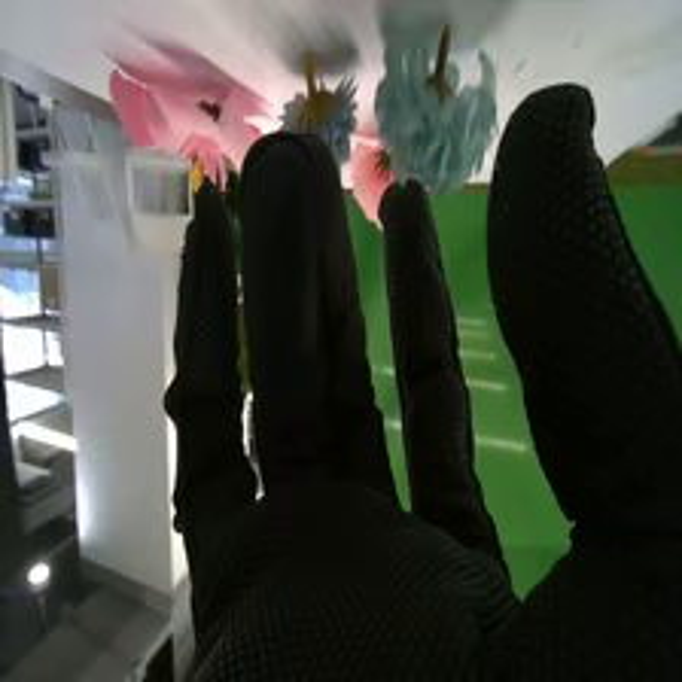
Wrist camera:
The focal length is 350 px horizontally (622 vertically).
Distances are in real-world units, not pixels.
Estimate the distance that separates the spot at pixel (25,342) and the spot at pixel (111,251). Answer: The distance is about 1.98 m.
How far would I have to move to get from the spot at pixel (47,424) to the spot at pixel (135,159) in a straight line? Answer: Roughly 2.23 m in a straight line.
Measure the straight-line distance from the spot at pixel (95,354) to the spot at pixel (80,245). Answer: Straight line: 0.51 m.
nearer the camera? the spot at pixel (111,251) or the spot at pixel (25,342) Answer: It looks like the spot at pixel (111,251) is nearer.
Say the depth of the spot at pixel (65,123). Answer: Maybe 2.68 m.
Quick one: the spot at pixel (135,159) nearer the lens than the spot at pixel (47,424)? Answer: yes
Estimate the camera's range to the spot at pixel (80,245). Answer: Somewhere near 2.77 m.
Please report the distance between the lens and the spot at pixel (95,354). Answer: It's roughly 2.83 m from the lens.
